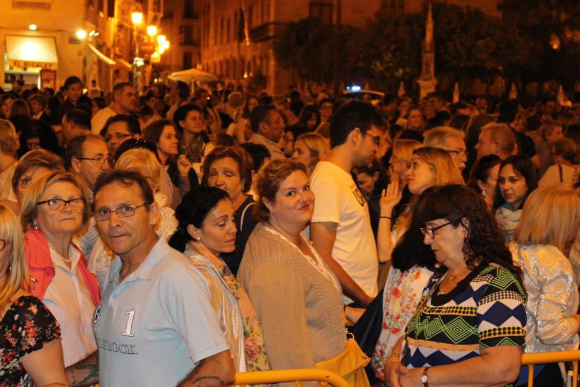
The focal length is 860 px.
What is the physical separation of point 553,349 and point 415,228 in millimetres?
1243

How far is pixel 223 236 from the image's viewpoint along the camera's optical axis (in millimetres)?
4638

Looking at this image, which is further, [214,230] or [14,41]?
[14,41]

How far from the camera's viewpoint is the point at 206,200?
4.68 m

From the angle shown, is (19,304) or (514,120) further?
(514,120)

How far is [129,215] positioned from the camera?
3.80 meters

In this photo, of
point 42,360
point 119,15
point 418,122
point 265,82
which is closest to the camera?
point 42,360

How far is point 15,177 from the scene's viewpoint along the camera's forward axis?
5.80m

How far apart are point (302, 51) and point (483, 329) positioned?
49769mm

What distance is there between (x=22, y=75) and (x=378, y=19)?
21349 mm

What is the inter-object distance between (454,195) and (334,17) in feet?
191

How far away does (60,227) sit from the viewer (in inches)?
182

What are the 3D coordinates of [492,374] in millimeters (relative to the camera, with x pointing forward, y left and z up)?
(3590, -846, -756)

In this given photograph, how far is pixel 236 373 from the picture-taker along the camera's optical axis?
160 inches

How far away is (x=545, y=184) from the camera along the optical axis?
31.7ft

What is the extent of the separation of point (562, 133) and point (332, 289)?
893 centimetres

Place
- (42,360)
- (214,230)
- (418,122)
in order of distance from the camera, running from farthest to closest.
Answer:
1. (418,122)
2. (214,230)
3. (42,360)

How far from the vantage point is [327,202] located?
19.1 feet

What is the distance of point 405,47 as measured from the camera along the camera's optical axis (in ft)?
141

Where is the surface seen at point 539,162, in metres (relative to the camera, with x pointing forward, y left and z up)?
(12.23, -3.54, 0.44)

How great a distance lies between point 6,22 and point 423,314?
92.3 feet

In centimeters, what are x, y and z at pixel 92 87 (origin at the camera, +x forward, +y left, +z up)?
(2971, 678, 365)

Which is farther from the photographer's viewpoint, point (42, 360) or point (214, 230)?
point (214, 230)
